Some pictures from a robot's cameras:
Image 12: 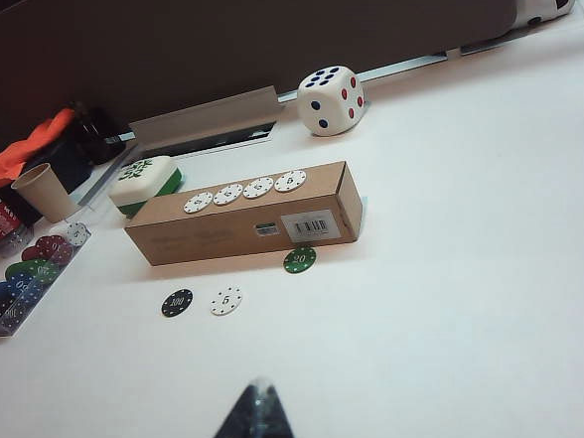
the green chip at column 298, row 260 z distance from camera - 50.5 cm
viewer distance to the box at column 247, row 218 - 51.5 cm
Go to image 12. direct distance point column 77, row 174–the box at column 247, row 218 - 62.0 cm
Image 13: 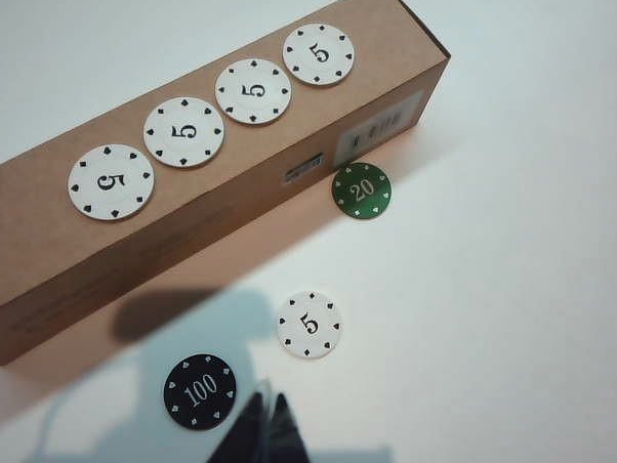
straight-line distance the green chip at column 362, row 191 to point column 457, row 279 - 8.1 cm
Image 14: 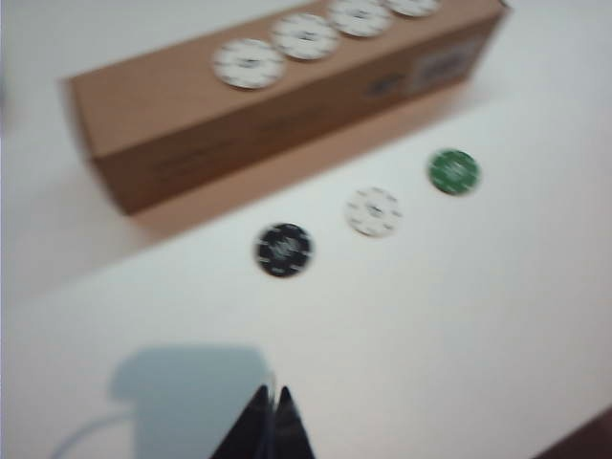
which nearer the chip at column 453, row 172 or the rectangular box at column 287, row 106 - the rectangular box
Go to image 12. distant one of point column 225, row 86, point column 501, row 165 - point column 225, row 86
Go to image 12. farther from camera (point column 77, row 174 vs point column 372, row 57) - point column 77, row 174
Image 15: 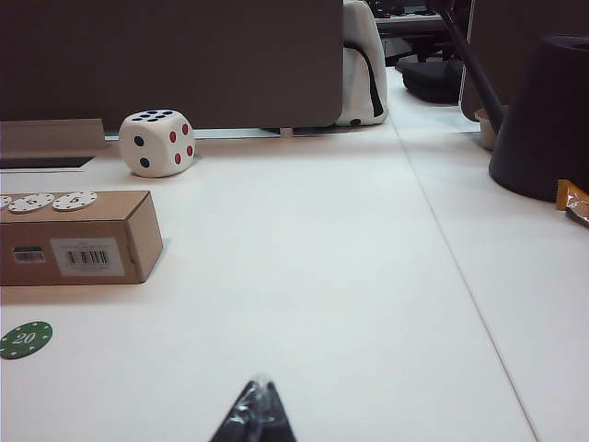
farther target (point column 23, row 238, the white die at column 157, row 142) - the white die at column 157, row 142
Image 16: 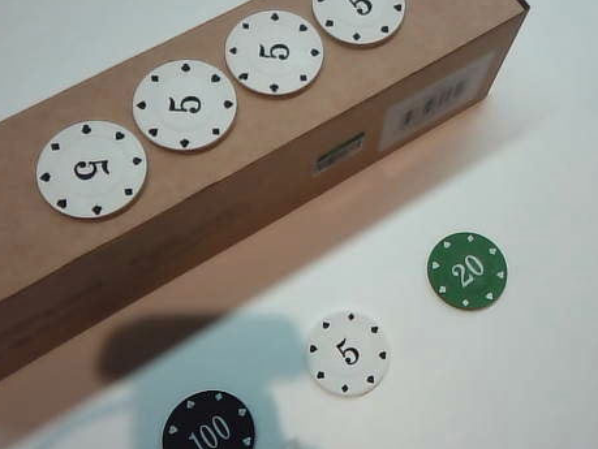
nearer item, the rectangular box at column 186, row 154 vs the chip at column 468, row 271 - the rectangular box
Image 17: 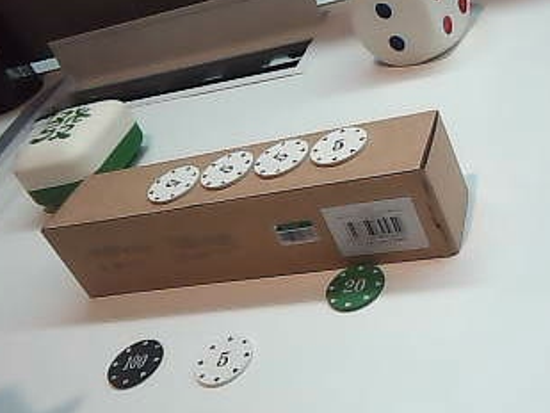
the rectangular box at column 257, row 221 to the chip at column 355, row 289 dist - 7.7 cm
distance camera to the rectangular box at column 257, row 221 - 52.4 cm
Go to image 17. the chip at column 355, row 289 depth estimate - 50.1 cm
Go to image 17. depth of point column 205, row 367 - 50.4 cm
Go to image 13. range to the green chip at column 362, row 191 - 30.0 cm
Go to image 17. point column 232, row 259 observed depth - 55.3 cm
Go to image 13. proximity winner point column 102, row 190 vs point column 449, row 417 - point column 102, row 190
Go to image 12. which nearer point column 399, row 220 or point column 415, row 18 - point column 399, row 220
